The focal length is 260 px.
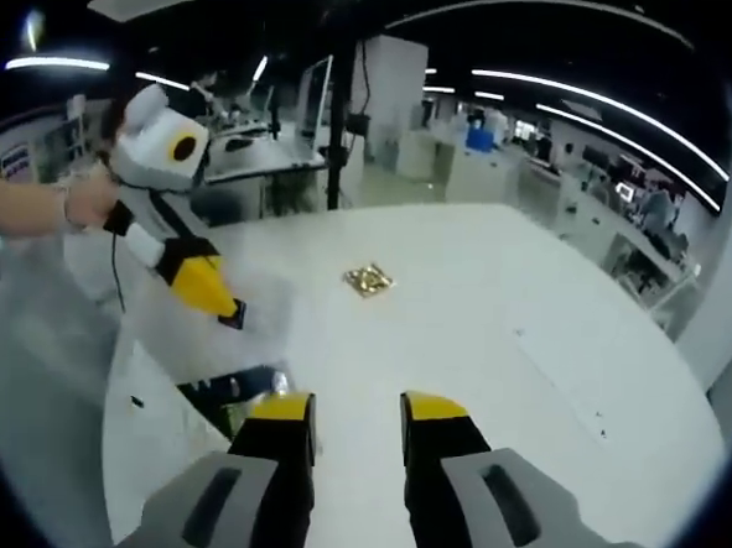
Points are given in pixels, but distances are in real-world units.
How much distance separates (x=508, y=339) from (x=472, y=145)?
2.83m

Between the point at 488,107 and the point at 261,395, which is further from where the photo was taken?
the point at 488,107

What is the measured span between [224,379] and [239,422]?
58 mm

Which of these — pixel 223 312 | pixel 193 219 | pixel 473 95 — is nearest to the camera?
pixel 223 312

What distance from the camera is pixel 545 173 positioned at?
1.35 meters

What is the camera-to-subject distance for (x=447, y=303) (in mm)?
402

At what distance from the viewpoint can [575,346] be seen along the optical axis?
0.33 metres

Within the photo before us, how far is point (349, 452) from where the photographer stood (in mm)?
208

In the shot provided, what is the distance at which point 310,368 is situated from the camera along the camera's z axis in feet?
0.93

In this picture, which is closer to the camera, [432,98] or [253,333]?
[253,333]

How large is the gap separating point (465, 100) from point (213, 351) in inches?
217.07

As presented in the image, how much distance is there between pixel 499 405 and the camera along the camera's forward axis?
257 mm

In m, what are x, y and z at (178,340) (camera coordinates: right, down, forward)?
(-0.251, 0.089, 0.279)

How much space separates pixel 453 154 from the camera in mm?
2627

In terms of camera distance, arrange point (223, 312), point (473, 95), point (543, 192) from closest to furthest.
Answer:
point (223, 312) < point (543, 192) < point (473, 95)

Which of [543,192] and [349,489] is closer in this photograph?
[349,489]

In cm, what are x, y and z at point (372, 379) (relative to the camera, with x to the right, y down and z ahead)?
(0.7, 11.9, 28.1)

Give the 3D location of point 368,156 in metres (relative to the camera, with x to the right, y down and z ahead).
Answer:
(0.049, -2.006, 4.159)

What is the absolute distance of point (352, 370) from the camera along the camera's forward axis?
28.8cm

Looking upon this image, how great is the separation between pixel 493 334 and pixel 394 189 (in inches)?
117.95

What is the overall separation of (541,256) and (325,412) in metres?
0.65

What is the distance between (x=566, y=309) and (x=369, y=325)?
408 millimetres

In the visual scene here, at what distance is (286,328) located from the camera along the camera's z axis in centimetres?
32.9
